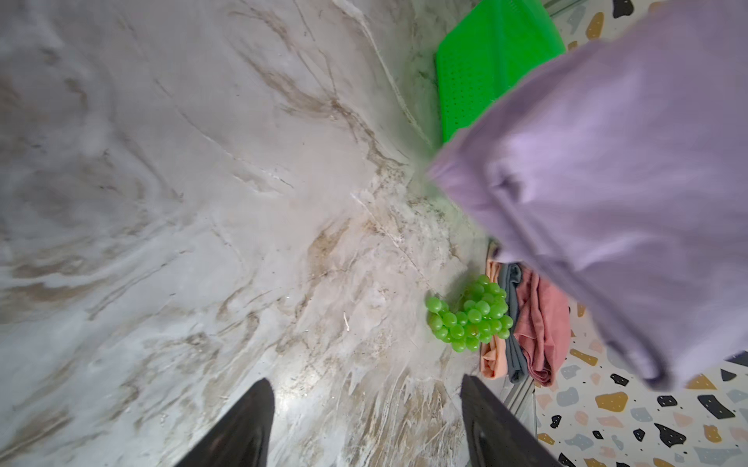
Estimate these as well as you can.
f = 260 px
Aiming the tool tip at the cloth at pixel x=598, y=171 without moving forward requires 12.6 centimetres right and 5.8 centimetres up.
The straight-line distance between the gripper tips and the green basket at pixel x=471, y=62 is 34.6 centimetres.
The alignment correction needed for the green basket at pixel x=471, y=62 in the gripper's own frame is 12.4 centimetres right and 12.8 centimetres up.
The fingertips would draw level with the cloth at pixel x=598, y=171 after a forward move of 8.0 centimetres.
